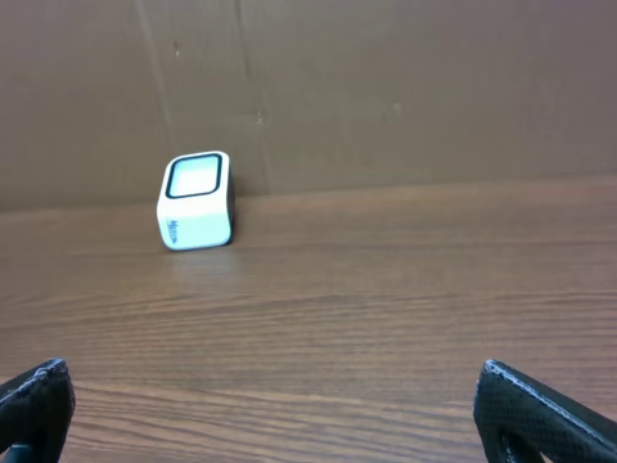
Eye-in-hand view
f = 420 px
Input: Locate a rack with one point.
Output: not found
